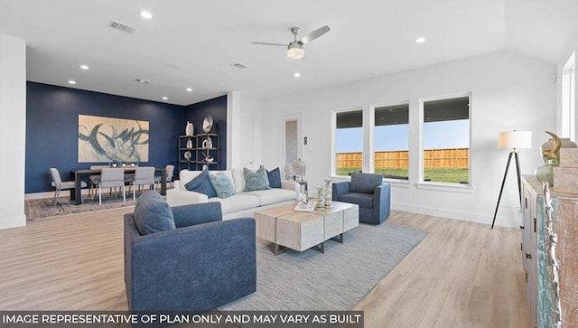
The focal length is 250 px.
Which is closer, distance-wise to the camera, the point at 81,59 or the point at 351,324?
the point at 351,324

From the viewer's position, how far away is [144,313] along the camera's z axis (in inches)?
61.9

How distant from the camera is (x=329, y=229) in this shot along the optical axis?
9.86ft

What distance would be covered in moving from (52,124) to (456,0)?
28.9 ft

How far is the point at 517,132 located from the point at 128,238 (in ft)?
15.9

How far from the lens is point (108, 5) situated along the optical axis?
9.72 ft

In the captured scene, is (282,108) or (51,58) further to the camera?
(282,108)

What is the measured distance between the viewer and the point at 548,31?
306cm

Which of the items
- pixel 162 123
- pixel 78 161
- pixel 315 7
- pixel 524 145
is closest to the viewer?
pixel 315 7

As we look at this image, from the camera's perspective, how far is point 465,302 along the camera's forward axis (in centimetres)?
199

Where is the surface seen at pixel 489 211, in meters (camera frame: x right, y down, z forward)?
(3.39, 0.81, 4.28)

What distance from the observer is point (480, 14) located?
307 centimetres

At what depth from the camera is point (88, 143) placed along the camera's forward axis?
7020 mm

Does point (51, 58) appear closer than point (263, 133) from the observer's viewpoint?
Yes

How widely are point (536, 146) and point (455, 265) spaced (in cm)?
277

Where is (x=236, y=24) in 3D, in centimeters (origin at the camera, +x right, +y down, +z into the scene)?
(-71, -187, 339)

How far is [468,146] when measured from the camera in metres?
4.67

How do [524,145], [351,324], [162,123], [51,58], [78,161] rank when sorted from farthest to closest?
[162,123] → [78,161] → [51,58] → [524,145] → [351,324]

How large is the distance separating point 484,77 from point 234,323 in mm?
5202

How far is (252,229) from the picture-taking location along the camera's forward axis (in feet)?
6.66

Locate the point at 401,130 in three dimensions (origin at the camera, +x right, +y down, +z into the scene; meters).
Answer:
(2.47, -0.73, 5.55)

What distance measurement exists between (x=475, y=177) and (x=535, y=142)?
94 cm

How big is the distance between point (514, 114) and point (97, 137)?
31.4 feet
